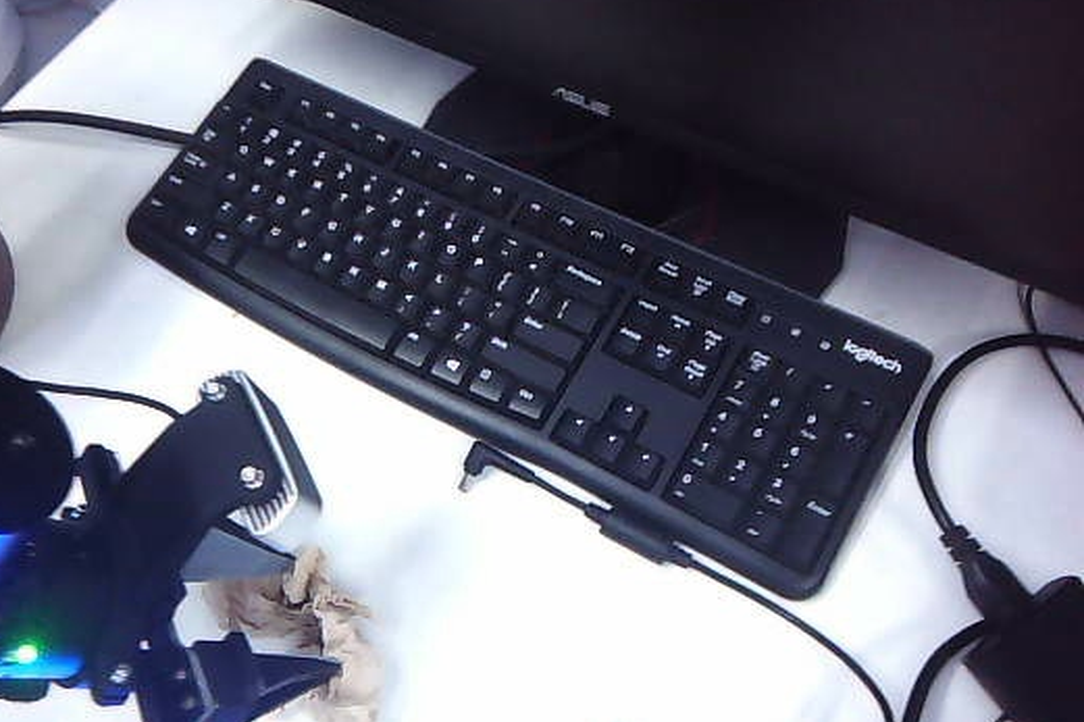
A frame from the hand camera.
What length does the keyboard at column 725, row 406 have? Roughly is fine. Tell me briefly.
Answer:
Looks like 18 in.
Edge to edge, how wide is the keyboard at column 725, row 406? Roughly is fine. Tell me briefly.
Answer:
Probably around 6 in.
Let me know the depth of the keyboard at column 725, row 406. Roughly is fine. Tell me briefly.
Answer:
19 in, roughly.
